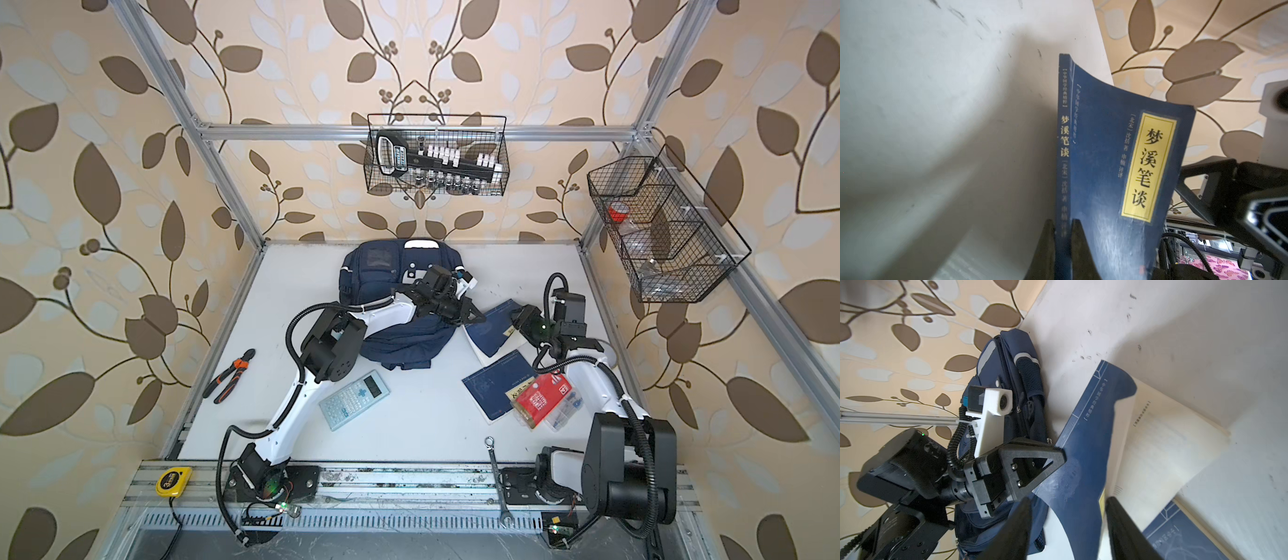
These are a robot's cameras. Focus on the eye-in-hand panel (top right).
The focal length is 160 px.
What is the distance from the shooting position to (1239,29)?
11.94 inches

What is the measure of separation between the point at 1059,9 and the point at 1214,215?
0.980ft

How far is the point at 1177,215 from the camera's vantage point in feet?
2.094

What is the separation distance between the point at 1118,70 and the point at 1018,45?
0.362m

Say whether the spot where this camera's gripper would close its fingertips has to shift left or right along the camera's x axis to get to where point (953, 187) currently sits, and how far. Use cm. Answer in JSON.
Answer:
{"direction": "left", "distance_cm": 6.3}

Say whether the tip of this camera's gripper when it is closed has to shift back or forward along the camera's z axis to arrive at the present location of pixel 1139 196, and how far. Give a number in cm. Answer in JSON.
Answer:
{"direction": "forward", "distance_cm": 5.1}

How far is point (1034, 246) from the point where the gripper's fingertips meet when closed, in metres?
0.059

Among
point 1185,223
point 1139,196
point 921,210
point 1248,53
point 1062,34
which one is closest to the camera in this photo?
point 921,210

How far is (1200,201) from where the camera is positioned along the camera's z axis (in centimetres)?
18.3

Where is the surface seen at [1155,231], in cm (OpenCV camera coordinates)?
(8.4, 7.9, 14.3)

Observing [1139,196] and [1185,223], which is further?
[1185,223]

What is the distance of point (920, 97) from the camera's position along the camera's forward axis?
7.8 cm

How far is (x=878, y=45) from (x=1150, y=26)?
44.5 centimetres

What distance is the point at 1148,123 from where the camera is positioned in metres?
0.153

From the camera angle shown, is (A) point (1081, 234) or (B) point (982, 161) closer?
(A) point (1081, 234)

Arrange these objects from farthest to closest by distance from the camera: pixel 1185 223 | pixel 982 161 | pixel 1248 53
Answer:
1. pixel 1185 223
2. pixel 1248 53
3. pixel 982 161

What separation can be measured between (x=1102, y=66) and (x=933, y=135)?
1.044ft

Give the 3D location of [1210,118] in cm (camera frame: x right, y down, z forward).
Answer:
(38.1, -5.1, 40.4)

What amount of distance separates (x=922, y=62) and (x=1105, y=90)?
0.446 ft

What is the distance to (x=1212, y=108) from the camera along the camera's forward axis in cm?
39.2

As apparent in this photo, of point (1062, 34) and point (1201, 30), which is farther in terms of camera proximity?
point (1201, 30)

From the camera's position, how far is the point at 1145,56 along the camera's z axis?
38.7 centimetres

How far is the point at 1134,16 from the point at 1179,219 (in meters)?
0.712

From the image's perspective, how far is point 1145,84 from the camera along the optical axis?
1.385ft

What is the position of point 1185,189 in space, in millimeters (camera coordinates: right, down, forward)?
(142, 54, 182)

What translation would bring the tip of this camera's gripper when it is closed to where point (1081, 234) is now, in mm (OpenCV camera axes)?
(9, -5, -16)

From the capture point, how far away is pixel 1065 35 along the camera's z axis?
20.8 cm
